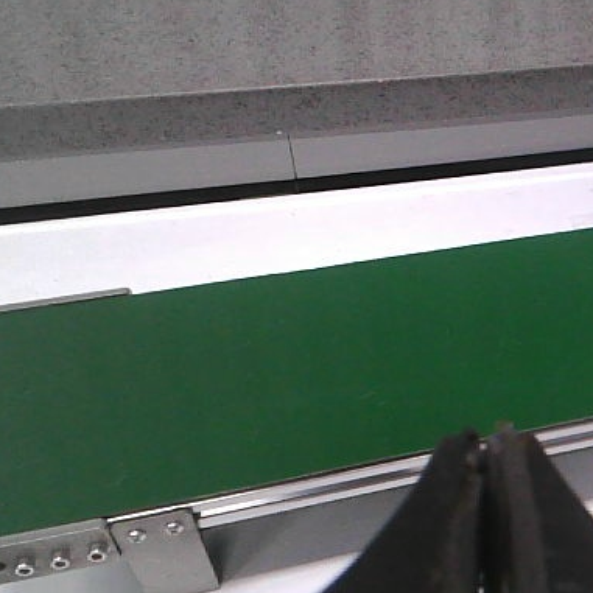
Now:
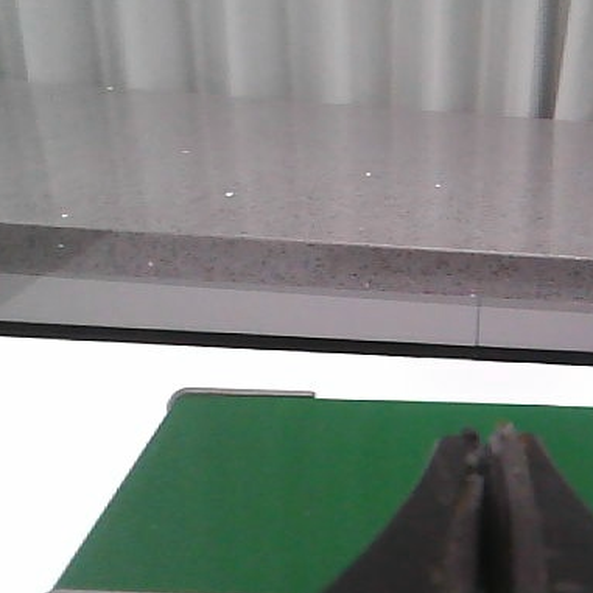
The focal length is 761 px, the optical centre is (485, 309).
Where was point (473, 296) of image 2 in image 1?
[280, 132]
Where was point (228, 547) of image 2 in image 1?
[76, 472]
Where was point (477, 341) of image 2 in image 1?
[293, 174]
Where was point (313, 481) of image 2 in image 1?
[145, 388]
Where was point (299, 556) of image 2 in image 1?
[145, 467]
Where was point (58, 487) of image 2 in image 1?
out of view
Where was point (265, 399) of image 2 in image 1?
[79, 304]
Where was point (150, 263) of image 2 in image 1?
out of view
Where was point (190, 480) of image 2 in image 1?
[23, 409]
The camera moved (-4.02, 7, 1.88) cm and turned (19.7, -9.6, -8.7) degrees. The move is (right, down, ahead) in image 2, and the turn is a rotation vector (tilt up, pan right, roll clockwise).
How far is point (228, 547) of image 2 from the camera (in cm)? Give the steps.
In image 1: (76, 472)
Lens distortion: small
Without the rotation = (76, 472) rotated by (-19.7, 9.6, 8.7) degrees = (149, 691)
Parallax in y = 691 - 547 = 144 px
Pixels from centre = 691 - 309 = 382 px
Depth = (focal length · move down - pixels from centre · move ahead) / parallax = (761 · 7 - 382 · 1.88) / 144 = (5327 - 718.16) / 144 = 4608.84 / 144 = 32.0 cm
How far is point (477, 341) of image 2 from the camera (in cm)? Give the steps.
In image 1: (293, 174)
Lens distortion: small
Without the rotation = (293, 174) rotated by (-19.7, 9.6, 8.7) degrees = (428, 421)
Parallax in y = 421 - 341 = 80 px
Pixels from centre = 421 - 309 = 112 px
Depth = (focal length · move down - pixels from centre · move ahead) / parallax = (761 · 7 - 112 · 1.88) / 80 = (5327 - 210.56) / 80 = 5116.44 / 80 = 64.0 cm
